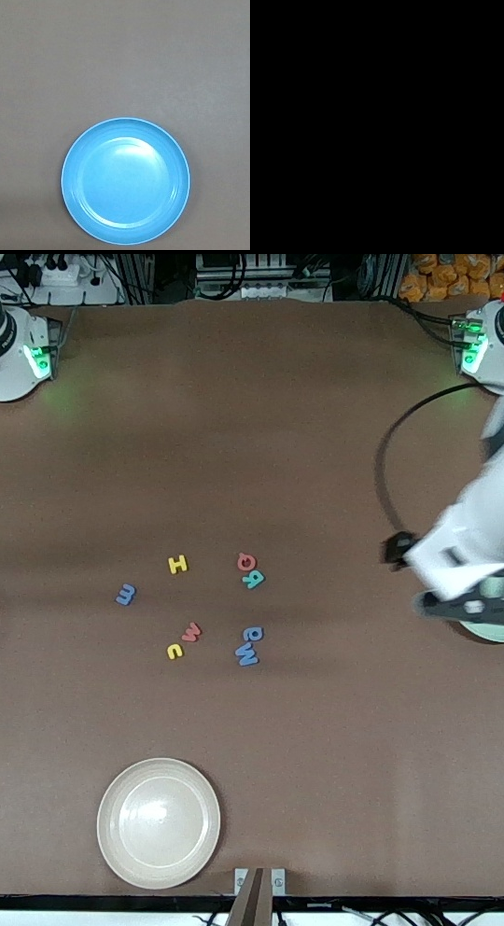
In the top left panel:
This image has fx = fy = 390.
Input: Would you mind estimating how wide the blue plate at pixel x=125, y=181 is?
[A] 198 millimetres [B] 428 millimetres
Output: A
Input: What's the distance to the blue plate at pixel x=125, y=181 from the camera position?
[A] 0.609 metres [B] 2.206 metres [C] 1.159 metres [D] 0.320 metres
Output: A
